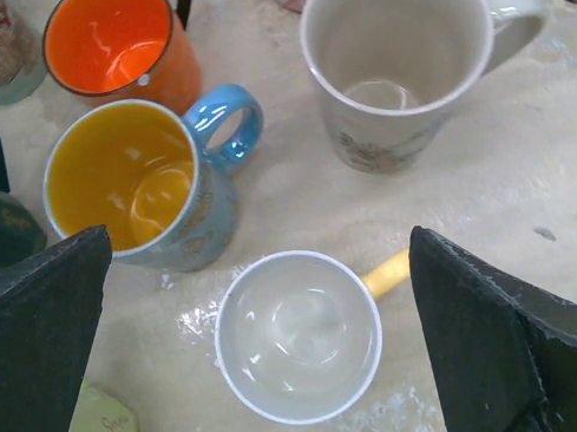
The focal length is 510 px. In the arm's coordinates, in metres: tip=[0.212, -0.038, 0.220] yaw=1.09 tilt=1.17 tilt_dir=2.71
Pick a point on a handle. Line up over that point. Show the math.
Handle: pixel (228, 98)
Where the gripper would land: (301, 278)
Error right in the picture ≈ -0.037 m
Error up in the picture ≈ 0.096 m
Picture right, in the arm's axes = (cos(yaw), sin(yaw)) = (cos(1.09), sin(1.09)) = (0.462, 0.887)
Picture up, in the arm's axes = (-sin(yaw), cos(yaw)) = (-0.887, 0.462)
Move = error right × picture right + error up × picture up = -0.037 × (0.462, 0.887) + 0.096 × (-0.887, 0.462) = (-0.102, 0.012) m
Goal = tip + move = (0.212, -0.038) + (-0.102, 0.012) = (0.110, -0.026) m
Length of the move = √((-0.102)² + 0.012²) = 0.103 m
Lined up to begin with (within 0.02 m)? 0.103 ≥ 0.02, so no
